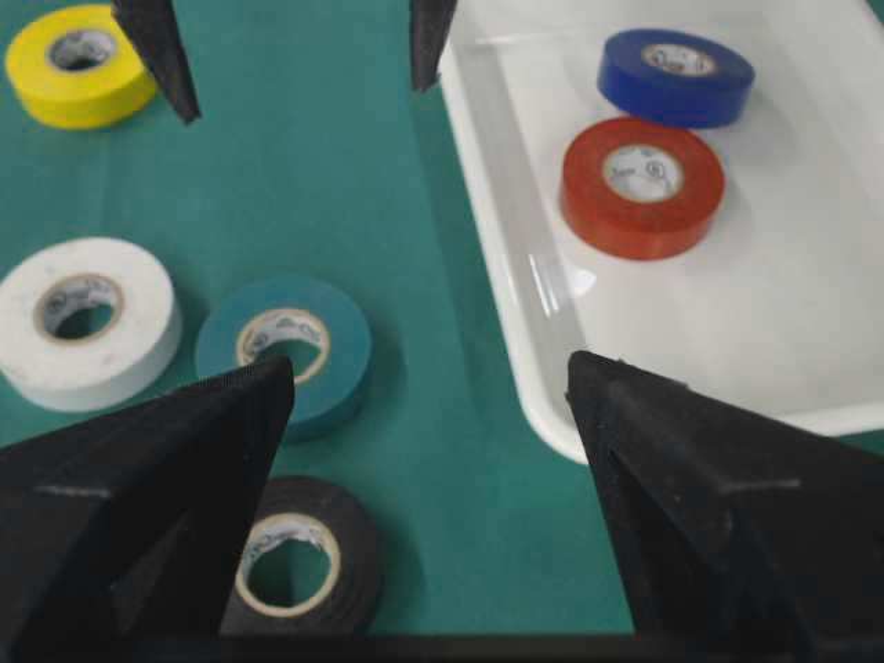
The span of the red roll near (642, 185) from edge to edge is 2.8in.
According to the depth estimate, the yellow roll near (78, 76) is 17.6in from the camera.
